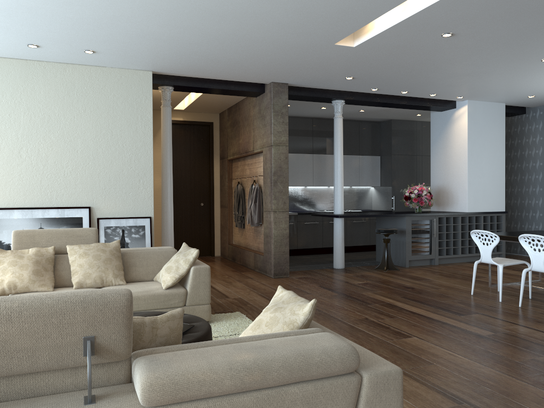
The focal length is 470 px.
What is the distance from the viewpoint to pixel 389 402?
181 centimetres

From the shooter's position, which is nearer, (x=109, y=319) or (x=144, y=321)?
(x=109, y=319)

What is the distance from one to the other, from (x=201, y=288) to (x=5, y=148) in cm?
329

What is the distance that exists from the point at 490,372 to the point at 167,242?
4.84 meters

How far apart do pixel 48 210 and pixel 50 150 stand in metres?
0.76

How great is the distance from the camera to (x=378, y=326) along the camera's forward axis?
453 cm

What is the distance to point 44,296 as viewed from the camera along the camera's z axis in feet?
5.02

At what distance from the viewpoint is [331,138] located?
10612mm

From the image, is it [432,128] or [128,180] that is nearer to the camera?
[128,180]

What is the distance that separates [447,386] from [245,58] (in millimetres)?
4403

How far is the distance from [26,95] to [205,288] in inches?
140

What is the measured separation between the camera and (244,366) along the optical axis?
160cm

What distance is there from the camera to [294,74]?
6743 mm

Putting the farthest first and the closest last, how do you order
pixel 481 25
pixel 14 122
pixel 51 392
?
pixel 14 122
pixel 481 25
pixel 51 392

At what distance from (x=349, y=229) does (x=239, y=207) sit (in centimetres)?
283

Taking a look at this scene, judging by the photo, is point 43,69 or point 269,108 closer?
point 43,69

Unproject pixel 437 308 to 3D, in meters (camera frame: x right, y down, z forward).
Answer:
(1.84, 1.16, 5.23)

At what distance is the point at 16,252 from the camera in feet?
14.6

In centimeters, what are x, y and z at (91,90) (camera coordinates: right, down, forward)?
(-238, -150, 621)

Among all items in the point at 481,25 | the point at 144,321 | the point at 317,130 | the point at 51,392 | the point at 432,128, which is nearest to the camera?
the point at 51,392

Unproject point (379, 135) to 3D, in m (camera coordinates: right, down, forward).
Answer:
(2.52, -1.61, 11.09)

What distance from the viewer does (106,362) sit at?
1639 mm

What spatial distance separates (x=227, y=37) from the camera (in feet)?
16.9
